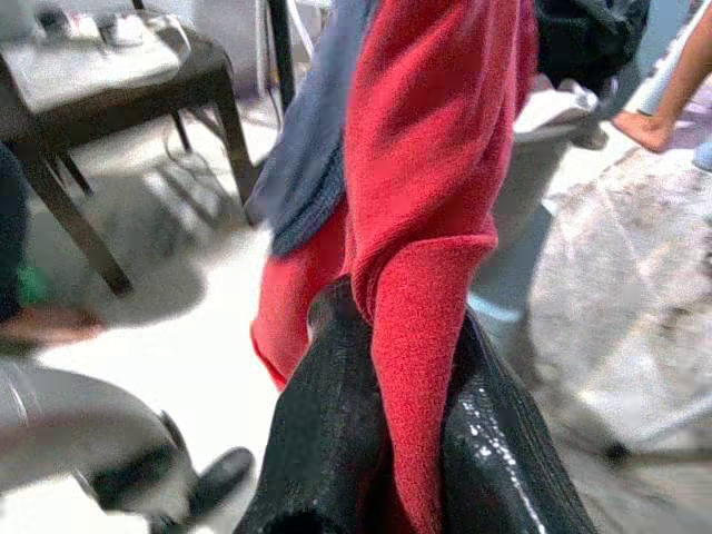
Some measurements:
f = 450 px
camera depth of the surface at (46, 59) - 818mm
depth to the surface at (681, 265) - 1025mm
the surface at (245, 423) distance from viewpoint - 815mm
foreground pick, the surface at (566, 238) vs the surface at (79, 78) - the surface at (79, 78)
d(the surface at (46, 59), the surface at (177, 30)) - 238mm
